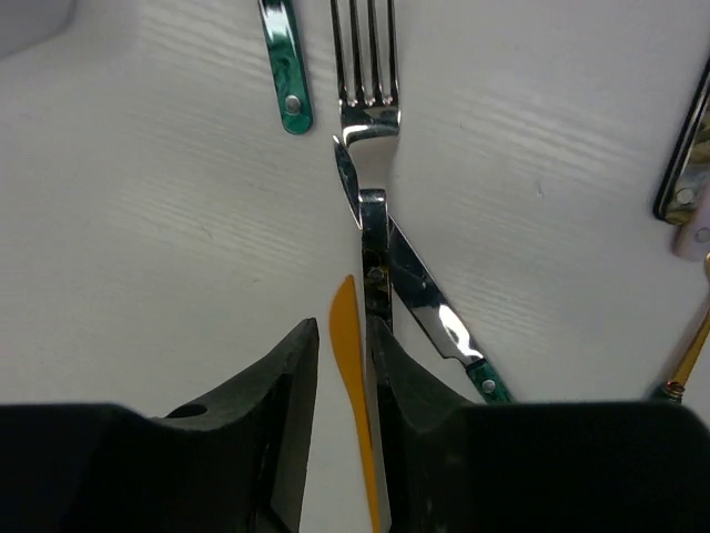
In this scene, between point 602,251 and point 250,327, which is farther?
point 250,327

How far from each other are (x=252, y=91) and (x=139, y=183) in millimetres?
67

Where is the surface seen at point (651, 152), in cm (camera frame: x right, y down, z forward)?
(11.8, -4.7, 17.4)

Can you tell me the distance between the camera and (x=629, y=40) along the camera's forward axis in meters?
0.162

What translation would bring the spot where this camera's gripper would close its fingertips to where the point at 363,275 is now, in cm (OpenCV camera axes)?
(0.8, -1.6, 4.8)

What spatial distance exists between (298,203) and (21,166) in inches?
5.03

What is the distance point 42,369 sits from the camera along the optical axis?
23.3 cm

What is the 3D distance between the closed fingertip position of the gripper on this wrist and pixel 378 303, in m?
0.054

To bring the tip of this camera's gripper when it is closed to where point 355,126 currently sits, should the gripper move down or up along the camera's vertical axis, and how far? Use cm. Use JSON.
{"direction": "up", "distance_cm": 7.8}

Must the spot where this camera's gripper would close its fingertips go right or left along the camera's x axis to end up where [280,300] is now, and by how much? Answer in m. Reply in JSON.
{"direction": "left", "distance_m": 0.032}

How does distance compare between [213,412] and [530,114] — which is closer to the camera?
[213,412]

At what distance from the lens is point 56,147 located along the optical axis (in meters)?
0.192

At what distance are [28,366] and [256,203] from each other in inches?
6.34

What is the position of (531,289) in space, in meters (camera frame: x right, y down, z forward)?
(0.079, 0.009, 0.197)

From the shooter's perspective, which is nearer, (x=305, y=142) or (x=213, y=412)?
(x=213, y=412)

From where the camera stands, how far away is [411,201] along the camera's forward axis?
0.619 ft

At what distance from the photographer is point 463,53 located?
0.551ft

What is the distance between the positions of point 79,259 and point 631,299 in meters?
0.259

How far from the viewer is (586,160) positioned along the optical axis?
177mm

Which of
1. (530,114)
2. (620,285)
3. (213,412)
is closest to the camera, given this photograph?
(213,412)

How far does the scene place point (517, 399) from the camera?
0.711ft

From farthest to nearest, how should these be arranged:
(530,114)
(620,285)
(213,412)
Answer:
1. (620,285)
2. (530,114)
3. (213,412)

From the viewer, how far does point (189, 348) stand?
22.2 centimetres

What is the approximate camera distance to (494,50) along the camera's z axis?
0.547 ft

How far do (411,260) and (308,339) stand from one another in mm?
76

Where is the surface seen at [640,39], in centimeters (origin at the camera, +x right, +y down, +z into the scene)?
(10.6, -8.6, 16.2)

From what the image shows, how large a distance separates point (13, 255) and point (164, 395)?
0.331ft
